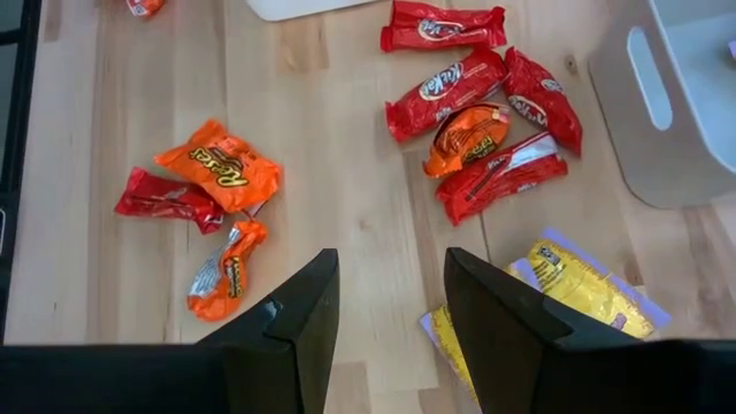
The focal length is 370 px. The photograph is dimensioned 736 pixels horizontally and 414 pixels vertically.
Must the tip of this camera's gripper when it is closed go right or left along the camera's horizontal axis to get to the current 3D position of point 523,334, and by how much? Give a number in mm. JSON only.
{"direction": "right", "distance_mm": 17}

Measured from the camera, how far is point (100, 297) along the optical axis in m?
0.28

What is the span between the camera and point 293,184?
0.27 meters

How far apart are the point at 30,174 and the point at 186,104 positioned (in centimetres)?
14.8

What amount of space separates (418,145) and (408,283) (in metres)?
0.10

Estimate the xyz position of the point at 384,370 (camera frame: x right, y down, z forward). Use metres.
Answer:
(0.011, 0.104, 0.235)

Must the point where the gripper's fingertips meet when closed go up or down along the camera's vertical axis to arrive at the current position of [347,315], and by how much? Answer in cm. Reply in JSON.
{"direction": "down", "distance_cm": 5.4}

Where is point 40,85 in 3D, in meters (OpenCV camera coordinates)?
(-0.293, -0.107, 0.334)

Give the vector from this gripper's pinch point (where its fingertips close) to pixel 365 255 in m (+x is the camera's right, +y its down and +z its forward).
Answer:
(-0.012, 0.016, 0.144)

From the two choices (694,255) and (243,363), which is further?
(694,255)

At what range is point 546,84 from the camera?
24.3 cm

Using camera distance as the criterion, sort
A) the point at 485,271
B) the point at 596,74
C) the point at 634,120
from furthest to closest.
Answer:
the point at 596,74
the point at 634,120
the point at 485,271

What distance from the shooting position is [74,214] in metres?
0.30

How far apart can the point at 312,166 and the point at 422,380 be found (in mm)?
161

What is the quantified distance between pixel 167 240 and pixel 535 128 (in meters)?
0.28

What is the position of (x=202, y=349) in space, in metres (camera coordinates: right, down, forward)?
(-0.015, 0.013, 0.034)

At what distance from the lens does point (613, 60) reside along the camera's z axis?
223 millimetres

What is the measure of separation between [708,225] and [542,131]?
0.11 meters

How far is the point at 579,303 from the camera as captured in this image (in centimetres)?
21.0

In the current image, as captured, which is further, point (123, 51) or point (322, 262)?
point (123, 51)

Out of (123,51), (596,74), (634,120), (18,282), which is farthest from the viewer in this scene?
(123,51)

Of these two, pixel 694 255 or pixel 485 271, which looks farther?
pixel 694 255

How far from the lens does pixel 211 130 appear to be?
28.5 centimetres

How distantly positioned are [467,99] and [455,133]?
0.04m

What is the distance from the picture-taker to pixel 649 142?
0.663ft

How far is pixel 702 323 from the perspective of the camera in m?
0.21

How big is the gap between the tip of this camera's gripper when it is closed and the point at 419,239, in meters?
0.14
